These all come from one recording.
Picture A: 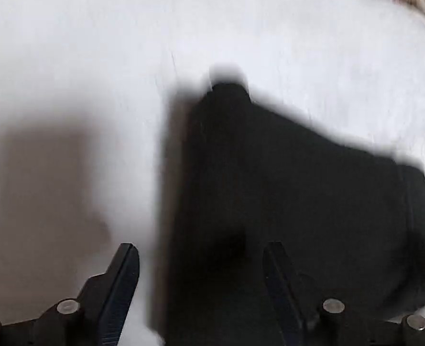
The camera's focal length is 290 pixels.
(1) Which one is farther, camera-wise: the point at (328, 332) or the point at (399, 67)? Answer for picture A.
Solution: Of the point at (328, 332) and the point at (399, 67), the one farther from the camera is the point at (399, 67).
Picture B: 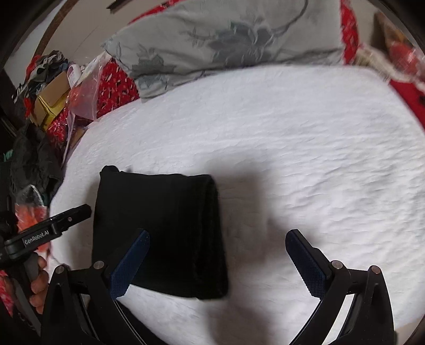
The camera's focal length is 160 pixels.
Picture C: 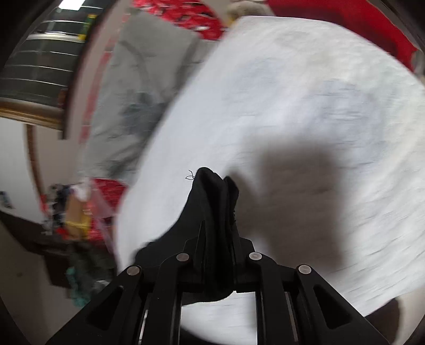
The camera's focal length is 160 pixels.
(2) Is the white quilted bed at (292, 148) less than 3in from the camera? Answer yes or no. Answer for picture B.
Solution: no
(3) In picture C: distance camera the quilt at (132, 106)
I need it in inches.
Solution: The depth at the quilt at (132, 106) is 15.3in.
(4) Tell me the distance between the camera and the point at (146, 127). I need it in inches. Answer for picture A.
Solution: The distance between the camera and the point at (146, 127) comes out to 7.6in.
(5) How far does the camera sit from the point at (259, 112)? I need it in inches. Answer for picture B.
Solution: The depth of the point at (259, 112) is 9.3in.
